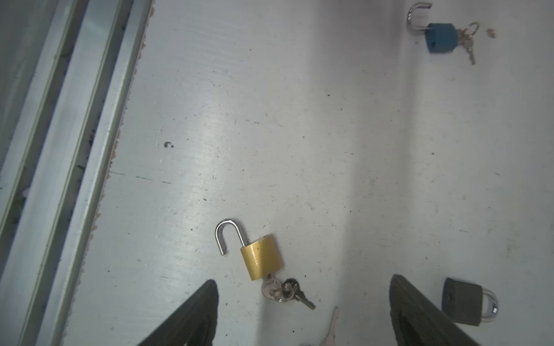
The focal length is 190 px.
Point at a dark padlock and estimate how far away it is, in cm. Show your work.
Pixel: (462, 294)
Endpoints: (464, 323), (474, 284)
Apparent size = sqrt((474 - 464)^2 + (323 - 284)^2) = 40 px
Real size: about 3.3 cm
Distance from the camera = focal length * real size / apparent size = 190 * 3.3 / 40 = 15.7 cm
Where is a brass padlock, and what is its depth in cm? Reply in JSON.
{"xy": [260, 254], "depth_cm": 14.1}
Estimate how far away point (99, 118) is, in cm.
14.4
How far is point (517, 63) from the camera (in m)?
0.216
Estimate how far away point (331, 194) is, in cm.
16.6
